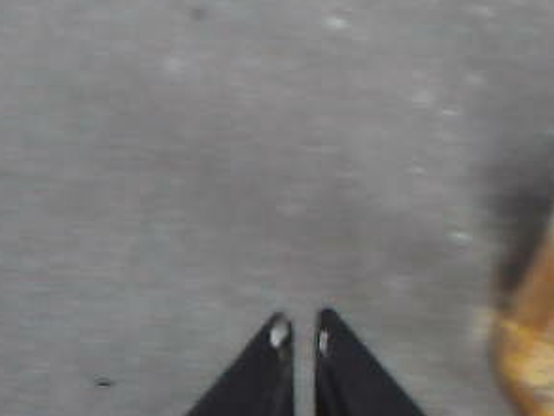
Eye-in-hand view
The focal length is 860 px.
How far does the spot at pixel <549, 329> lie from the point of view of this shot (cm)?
About 25.8 centimeters.
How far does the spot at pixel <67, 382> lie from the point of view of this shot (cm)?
About 26.3 centimeters.
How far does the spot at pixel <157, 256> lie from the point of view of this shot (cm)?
About 30.9 centimeters.
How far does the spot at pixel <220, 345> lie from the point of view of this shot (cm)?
About 28.1 centimeters.
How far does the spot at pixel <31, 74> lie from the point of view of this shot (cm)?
About 39.1 centimeters.
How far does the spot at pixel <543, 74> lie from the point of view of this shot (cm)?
About 45.2 centimeters.
